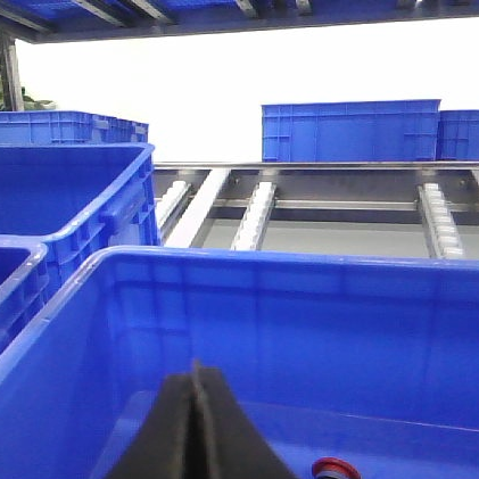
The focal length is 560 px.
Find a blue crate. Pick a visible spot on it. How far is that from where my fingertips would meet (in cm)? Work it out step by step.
Where the fingertips would meet: at (196, 413), depth ≈ 11.7 cm
Blue crate: at (391, 130), depth ≈ 139.8 cm
Ahead = object depth − fingertip depth = 139.8 − 11.7 = 128.1 cm
Right of the fingertips ≈ 51.7 cm
Down from the fingertips ≈ -35.4 cm
Straight-line distance = √(ahead² + right² + down²) = √(128.1² + 51.7² + (-35.4)²) = 142.6 cm
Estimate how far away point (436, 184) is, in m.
1.04
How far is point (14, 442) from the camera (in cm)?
36.3
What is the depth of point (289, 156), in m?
1.47
